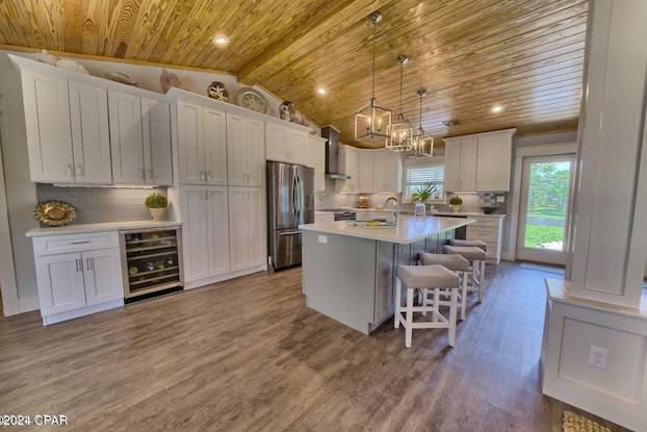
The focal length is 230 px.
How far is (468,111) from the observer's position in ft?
13.4

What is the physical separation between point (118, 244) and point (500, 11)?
4627 millimetres

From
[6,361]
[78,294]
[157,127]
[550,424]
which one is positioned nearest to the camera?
[550,424]

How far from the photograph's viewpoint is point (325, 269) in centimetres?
244

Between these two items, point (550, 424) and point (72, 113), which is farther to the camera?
point (72, 113)

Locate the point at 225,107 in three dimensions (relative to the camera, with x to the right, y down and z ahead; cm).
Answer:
(-139, -153, 334)

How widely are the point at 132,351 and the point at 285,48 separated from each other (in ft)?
11.9

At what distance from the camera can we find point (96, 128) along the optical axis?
2625 mm

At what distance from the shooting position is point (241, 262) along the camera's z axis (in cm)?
362

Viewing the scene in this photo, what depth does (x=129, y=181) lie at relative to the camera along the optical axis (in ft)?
9.35

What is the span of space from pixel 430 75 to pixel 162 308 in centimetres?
451

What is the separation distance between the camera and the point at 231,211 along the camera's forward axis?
3488mm

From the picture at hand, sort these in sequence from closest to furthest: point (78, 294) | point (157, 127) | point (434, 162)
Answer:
point (78, 294)
point (157, 127)
point (434, 162)

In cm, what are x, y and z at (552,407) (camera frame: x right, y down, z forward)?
(137, 114, 138)

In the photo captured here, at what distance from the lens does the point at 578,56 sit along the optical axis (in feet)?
8.86

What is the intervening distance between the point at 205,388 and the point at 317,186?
4.18 meters

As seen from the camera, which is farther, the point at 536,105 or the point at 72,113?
the point at 536,105

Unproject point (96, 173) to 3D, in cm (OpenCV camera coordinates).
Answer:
(-255, -48, 264)

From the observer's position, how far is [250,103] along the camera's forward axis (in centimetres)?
395

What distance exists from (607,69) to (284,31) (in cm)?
294

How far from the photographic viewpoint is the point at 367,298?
2107 mm

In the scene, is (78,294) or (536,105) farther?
(536,105)

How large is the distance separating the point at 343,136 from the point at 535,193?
13.8 feet
